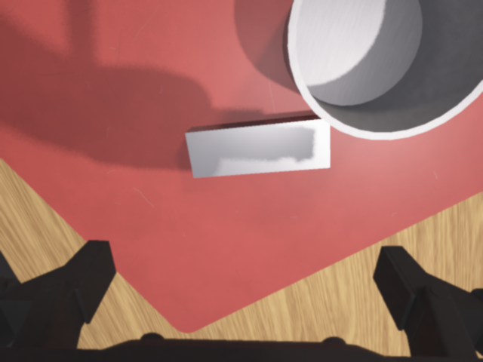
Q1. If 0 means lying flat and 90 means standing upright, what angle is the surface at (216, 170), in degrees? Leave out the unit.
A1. 0

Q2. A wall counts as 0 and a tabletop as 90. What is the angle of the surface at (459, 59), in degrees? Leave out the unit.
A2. 0

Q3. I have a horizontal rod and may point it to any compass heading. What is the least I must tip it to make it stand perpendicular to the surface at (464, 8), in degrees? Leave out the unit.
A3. 0

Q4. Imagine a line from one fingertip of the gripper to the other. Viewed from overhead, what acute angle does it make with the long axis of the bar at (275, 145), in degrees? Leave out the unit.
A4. 7

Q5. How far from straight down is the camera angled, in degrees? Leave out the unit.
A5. 24

